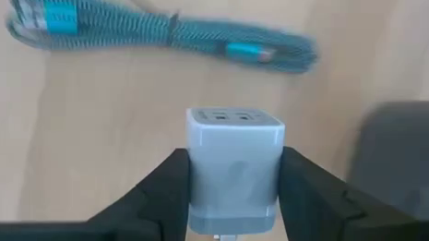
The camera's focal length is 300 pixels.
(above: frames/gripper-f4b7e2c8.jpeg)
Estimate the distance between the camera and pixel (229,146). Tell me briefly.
From the lens, pixel (229,146) is about 3.7 inches away.
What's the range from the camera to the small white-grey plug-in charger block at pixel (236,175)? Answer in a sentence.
From the viewpoint of this photo, the small white-grey plug-in charger block at pixel (236,175) is 3.8 inches away.
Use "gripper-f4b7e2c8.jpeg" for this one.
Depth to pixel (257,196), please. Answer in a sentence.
The estimated depth of pixel (257,196) from the camera is 3.9 inches.
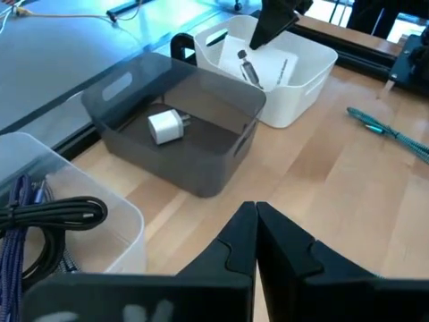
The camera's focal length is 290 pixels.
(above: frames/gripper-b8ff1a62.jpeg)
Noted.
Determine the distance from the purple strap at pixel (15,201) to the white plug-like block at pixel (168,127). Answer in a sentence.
The vector from the purple strap at pixel (15,201) to the white plug-like block at pixel (168,127) has a length of 7.5 inches.
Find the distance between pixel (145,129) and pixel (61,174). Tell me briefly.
The Euclidean distance from pixel (145,129) to pixel (61,174) measures 5.6 inches.
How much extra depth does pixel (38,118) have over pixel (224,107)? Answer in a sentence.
Along the depth axis, pixel (38,118) lies beyond pixel (224,107) by 52.2 inches.
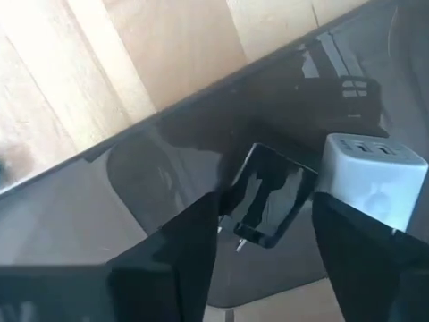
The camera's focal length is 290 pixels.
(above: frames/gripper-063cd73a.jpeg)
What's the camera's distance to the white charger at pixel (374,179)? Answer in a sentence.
Looking through the camera, the white charger at pixel (374,179) is about 3.8 inches away.
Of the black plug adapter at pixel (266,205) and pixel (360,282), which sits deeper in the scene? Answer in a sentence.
Looking at the black plug adapter at pixel (266,205) and pixel (360,282), the one further back is the black plug adapter at pixel (266,205).
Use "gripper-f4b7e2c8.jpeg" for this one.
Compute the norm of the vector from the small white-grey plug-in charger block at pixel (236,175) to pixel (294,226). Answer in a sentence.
A string stretched from the small white-grey plug-in charger block at pixel (236,175) to pixel (294,226) would measure 0.9 inches.
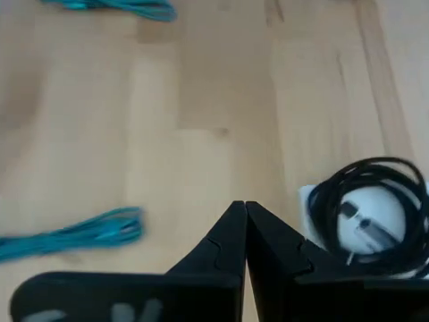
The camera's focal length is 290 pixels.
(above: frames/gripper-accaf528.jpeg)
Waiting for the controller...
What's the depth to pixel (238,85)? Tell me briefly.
The distance between the lens and pixel (238,85) is 11.3 inches.
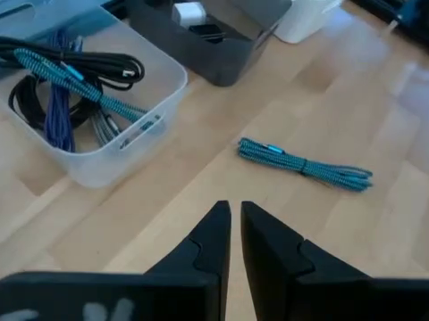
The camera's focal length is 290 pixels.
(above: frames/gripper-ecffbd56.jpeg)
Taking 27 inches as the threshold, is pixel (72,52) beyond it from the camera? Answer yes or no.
no
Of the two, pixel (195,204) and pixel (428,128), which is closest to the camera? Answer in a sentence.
Comparing pixel (195,204) and pixel (428,128), the smaller distance from the camera belongs to pixel (195,204).
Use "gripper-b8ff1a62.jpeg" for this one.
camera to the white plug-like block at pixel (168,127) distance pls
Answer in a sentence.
From the lens, the white plug-like block at pixel (168,127) is about 15.2 inches away.
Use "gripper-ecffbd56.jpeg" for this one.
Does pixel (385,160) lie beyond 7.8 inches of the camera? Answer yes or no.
yes
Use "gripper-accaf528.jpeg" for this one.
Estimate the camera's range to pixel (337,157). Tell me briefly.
The distance from the camera to pixel (337,157) is 10.4 inches.
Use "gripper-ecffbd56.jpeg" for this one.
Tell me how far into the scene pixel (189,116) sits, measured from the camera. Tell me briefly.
From the lens, pixel (189,116) is about 14.0 inches away.
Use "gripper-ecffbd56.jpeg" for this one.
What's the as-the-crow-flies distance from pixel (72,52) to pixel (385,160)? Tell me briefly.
distance from pixel (72,52) to pixel (385,160) is roughly 15.9 inches
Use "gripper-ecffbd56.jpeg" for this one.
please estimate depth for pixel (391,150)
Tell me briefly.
In camera coordinates, pixel (391,150) has a depth of 16.2 inches.
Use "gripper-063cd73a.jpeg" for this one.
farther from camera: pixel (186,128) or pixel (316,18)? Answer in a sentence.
Measured from the camera, the farther of pixel (186,128) and pixel (316,18) is pixel (186,128).
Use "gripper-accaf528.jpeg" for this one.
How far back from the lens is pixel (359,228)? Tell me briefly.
Pixel (359,228) is at a depth of 8.9 inches.
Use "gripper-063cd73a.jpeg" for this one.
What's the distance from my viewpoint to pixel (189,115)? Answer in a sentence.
The estimated depth of pixel (189,115) from the camera is 5.2 inches.
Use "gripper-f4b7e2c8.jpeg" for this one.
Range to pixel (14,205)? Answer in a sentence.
By my estimate, pixel (14,205) is 6.9 inches from the camera.
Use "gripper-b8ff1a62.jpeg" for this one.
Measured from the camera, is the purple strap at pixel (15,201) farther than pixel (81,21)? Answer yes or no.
no
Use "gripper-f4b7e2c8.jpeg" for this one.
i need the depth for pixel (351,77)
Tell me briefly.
Pixel (351,77) sits 7.4 inches from the camera.
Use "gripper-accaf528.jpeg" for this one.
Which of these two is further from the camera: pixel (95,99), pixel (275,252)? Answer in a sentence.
Comparing pixel (275,252) and pixel (95,99), the more distant object is pixel (95,99).
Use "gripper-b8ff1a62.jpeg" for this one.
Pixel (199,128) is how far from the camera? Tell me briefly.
The camera sees pixel (199,128) at a depth of 17.0 inches.
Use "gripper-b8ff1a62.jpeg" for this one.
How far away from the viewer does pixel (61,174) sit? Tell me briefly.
The camera's distance to pixel (61,174) comes out to 12.3 inches.
